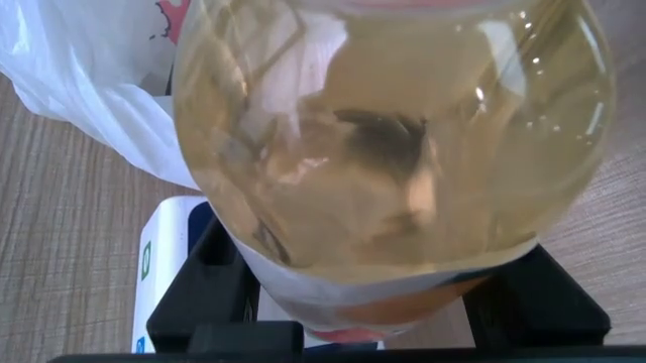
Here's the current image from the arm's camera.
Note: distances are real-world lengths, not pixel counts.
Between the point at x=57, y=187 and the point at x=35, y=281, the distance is 4.8 cm.
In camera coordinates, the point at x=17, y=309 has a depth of 13.7 cm.
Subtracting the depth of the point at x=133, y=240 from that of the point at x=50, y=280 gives -2.6 cm.
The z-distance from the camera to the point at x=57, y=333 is 14.0 cm.
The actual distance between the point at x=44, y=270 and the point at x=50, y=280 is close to 0.6 cm.
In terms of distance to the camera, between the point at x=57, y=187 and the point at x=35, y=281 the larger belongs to the point at x=57, y=187.
